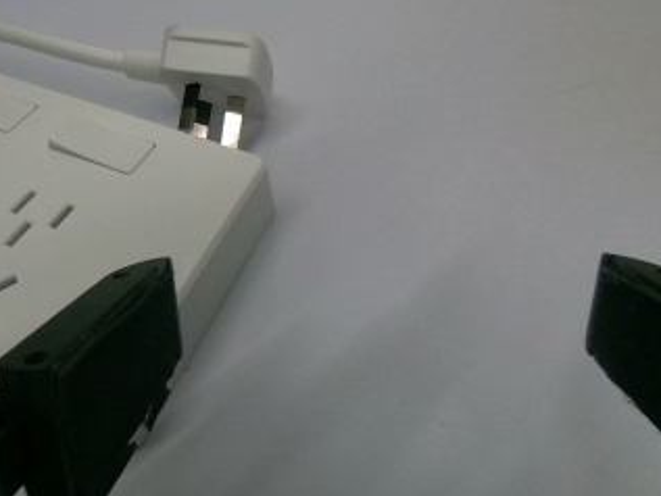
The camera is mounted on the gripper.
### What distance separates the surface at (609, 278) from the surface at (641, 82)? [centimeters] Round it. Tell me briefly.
Around 18 cm, point to point.

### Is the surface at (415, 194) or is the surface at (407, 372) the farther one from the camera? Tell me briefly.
It's the surface at (415, 194).

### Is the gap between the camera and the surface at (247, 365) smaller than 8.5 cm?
No.

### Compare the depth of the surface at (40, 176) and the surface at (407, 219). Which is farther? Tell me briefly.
Looks like the surface at (407, 219).

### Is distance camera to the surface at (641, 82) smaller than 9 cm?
No.

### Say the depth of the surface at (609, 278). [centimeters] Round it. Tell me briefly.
Roughly 8 cm from the viewpoint.

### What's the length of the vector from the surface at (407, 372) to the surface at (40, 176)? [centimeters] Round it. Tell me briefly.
My estimate is 12 cm.

